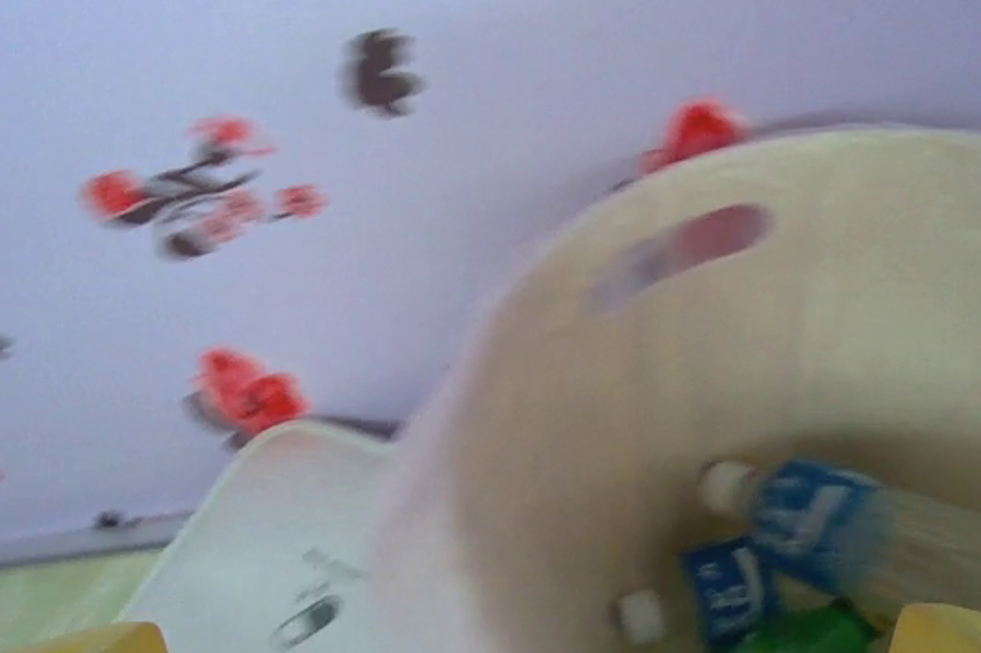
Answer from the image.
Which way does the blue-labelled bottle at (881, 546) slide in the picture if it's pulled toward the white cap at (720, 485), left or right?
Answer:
Left.
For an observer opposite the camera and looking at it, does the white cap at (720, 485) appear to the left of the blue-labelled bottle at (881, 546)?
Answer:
No.
